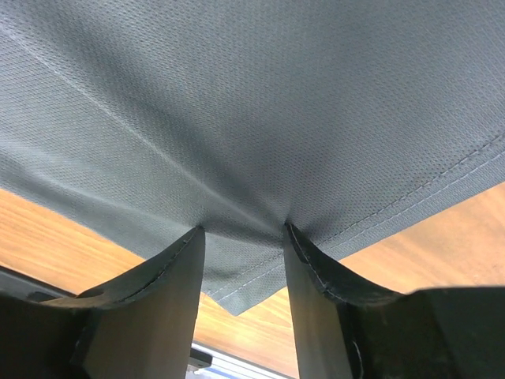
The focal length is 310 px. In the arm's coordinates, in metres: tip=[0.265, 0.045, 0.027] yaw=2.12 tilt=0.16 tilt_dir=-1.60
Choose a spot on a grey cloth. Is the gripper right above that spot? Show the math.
Grey cloth: pixel (341, 118)
Spot straight below the gripper: (243, 228)
Offset right in the picture ≈ 0.035 m
Offset up in the picture ≈ 0.062 m
Picture right, in the arm's axes = (cos(yaw), sin(yaw)) = (cos(2.12), sin(2.12)) = (-0.522, 0.853)
Picture up, in the arm's axes = (-sin(yaw), cos(yaw)) = (-0.853, -0.522)
Move = offset right × picture right + offset up × picture up = 0.035 × (-0.522, 0.853) + 0.062 × (-0.853, -0.522) = (-0.071, -0.003) m
Target = tip + move = (0.265, 0.045) + (-0.071, -0.003) = (0.194, 0.042) m
Distance to move = √((-0.071)² + (-0.003)²) = 0.071 m
Lined up (within 0.02 m)? 0.071 ≥ 0.02, so no
